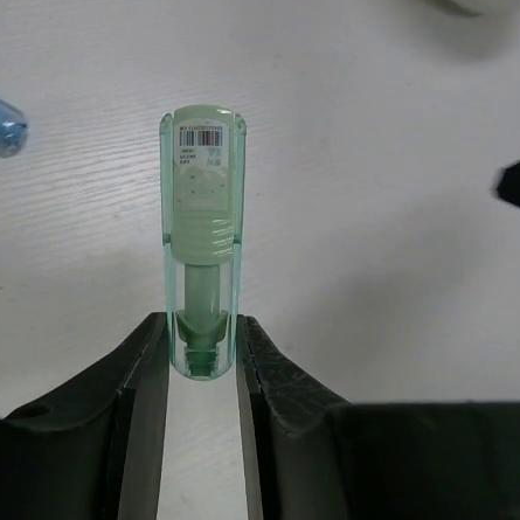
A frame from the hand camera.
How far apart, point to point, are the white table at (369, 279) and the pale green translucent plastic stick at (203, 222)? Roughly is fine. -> 18 centimeters
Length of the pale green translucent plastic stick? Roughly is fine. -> 8 centimeters
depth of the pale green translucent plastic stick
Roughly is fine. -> 14 centimeters
